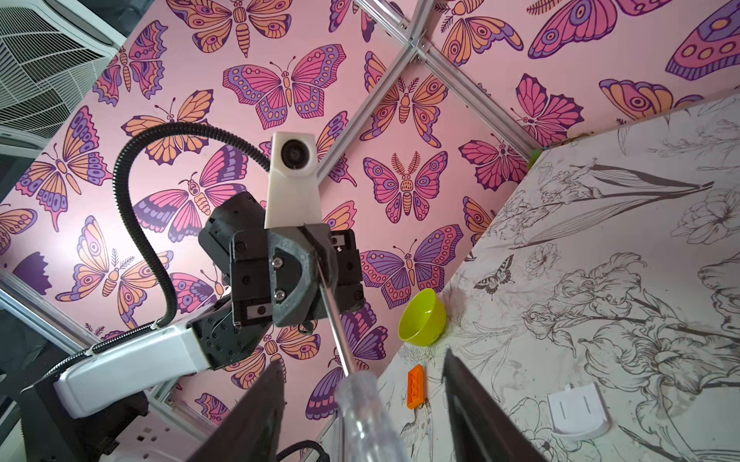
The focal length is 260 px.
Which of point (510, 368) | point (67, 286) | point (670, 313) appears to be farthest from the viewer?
point (67, 286)

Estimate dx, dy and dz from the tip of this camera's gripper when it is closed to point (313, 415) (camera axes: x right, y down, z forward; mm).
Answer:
(-127, 411, 578)

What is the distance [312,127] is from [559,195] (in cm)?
53.4

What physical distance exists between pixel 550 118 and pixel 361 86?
429 millimetres

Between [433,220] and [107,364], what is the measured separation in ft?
2.023

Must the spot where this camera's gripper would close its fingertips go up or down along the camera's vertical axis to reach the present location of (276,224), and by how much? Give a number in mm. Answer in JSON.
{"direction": "up", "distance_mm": 51}

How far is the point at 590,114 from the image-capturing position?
0.491 metres

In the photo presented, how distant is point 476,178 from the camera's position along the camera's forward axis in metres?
0.671

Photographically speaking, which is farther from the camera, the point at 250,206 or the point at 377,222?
the point at 377,222

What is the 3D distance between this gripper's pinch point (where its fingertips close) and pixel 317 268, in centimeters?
5.3

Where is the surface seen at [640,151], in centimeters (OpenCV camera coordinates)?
(39.3, -9.7, 36.9)

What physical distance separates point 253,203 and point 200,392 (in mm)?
632

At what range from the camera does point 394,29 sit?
0.619 m

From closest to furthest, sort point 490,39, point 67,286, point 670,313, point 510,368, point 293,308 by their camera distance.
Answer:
point 293,308, point 670,313, point 510,368, point 490,39, point 67,286

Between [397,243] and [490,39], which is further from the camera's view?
[397,243]

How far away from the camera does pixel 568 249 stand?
0.372 metres

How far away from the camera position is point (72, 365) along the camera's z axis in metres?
0.290

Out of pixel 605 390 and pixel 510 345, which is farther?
pixel 510 345

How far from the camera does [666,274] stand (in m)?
0.254

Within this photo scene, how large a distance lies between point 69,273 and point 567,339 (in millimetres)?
992

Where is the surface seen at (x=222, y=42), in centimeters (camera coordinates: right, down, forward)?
(-33.4, -40.6, 61.9)

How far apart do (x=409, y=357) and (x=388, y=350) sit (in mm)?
139

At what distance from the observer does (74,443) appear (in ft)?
0.922

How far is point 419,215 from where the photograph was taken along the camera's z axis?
664 mm

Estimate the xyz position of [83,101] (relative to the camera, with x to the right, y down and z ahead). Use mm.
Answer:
(-661, -272, 614)

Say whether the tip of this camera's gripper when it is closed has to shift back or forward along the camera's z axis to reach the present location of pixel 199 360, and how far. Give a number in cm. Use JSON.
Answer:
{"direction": "forward", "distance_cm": 18.0}

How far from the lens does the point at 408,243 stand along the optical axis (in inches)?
26.19
